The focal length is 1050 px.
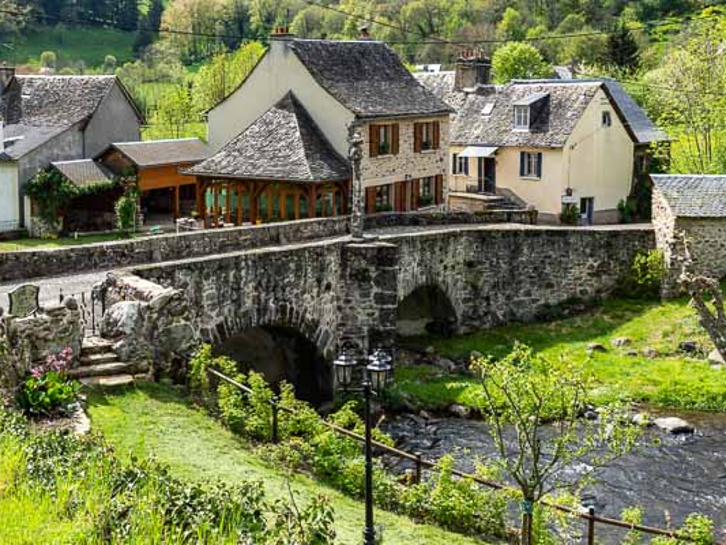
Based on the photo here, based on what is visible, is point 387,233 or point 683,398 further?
point 387,233

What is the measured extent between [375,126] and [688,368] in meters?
15.0

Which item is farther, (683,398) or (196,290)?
(683,398)

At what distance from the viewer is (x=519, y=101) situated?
4557 centimetres

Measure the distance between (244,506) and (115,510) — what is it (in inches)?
63.9

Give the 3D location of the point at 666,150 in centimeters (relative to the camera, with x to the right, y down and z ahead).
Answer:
(1319, -529, 4581)

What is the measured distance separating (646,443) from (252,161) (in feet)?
61.4

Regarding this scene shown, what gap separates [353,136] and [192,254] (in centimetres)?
512

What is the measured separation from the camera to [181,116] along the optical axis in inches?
2931

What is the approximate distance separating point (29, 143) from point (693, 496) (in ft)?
109

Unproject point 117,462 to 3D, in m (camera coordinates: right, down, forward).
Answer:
(-2.97, 2.30, 12.68)

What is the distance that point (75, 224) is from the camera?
44.6 metres

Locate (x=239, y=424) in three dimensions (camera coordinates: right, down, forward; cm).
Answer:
(-214, 262, 1813)

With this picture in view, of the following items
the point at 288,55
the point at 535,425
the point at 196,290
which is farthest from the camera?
the point at 288,55

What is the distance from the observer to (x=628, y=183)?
4651 centimetres

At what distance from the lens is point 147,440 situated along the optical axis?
16019mm

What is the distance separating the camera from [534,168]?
45.1m

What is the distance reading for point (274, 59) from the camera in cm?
3977

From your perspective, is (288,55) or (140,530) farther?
(288,55)

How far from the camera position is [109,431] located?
15965mm

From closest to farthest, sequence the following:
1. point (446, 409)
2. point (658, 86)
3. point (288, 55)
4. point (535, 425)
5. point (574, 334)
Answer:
point (535, 425), point (446, 409), point (574, 334), point (288, 55), point (658, 86)

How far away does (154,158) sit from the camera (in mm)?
46410

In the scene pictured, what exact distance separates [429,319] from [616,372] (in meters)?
6.90
